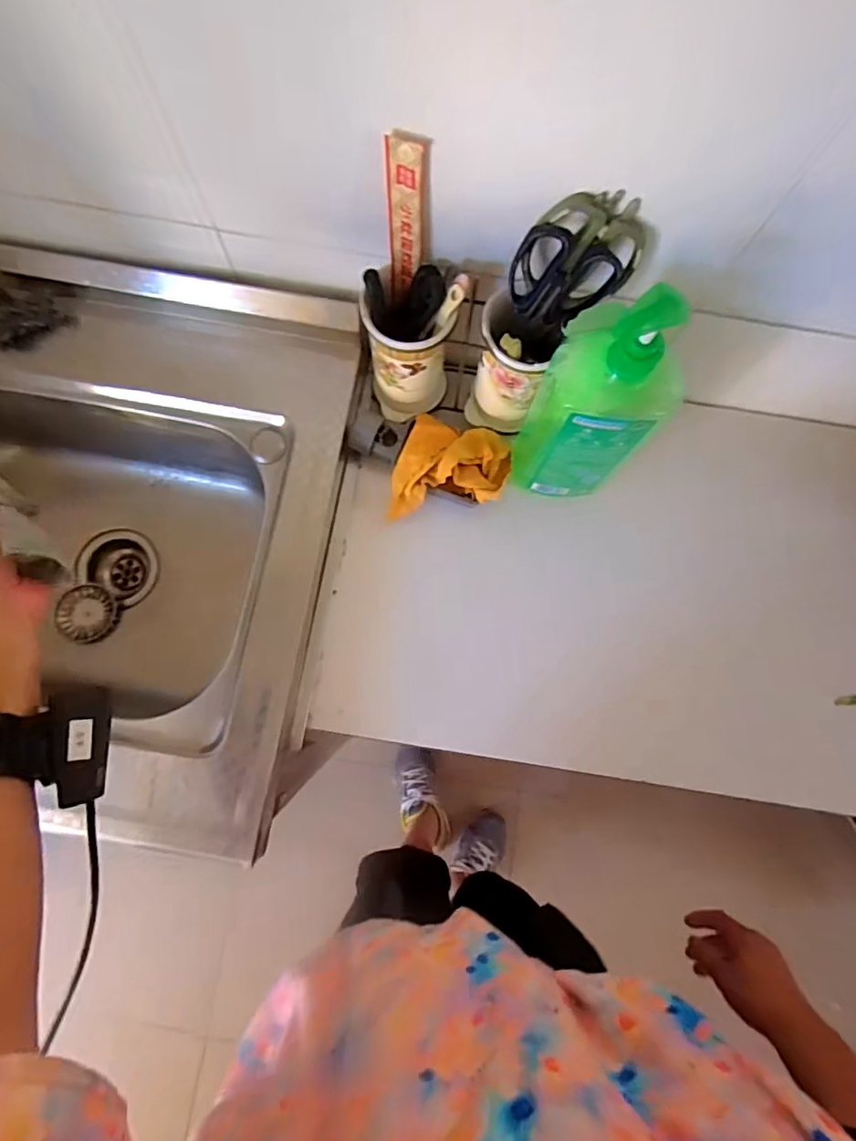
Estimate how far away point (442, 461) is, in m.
0.577
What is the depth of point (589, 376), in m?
0.437
